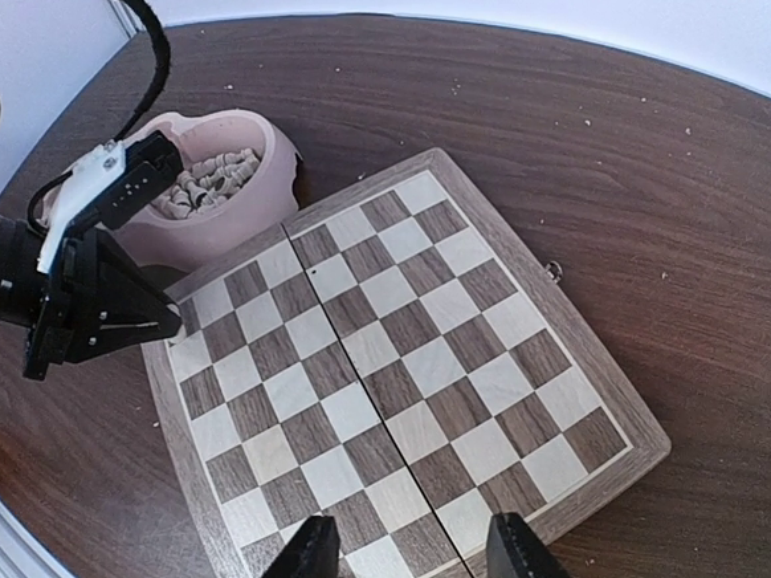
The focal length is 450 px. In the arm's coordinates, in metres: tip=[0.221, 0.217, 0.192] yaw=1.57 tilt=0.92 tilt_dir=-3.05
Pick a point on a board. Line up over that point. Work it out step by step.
Board: pixel (382, 369)
Going straight down, the gripper lands at: (447, 526)
Gap right in the picture ~ -0.036 m
Gap up in the picture ~ 0.096 m
Picture right, in the arm's axes = (cos(yaw), sin(yaw)) = (cos(1.57), sin(1.57)) = (0.001, 1.000)
Picture up, in the arm's axes = (-sin(yaw), cos(yaw)) = (-1.000, 0.001)
Move = gap right * picture right + gap up * picture up = -0.036 * (0.001, 1.000) + 0.096 * (-1.000, 0.001) = (-0.096, -0.036) m
Goal = tip + move = (0.221, 0.217) + (-0.096, -0.036) = (0.125, 0.181) m
Distance to move = sqrt((-0.096)**2 + (-0.036)**2) = 0.103 m
Already lined up (within 0.02 m)? 0.103 >= 0.02, so no
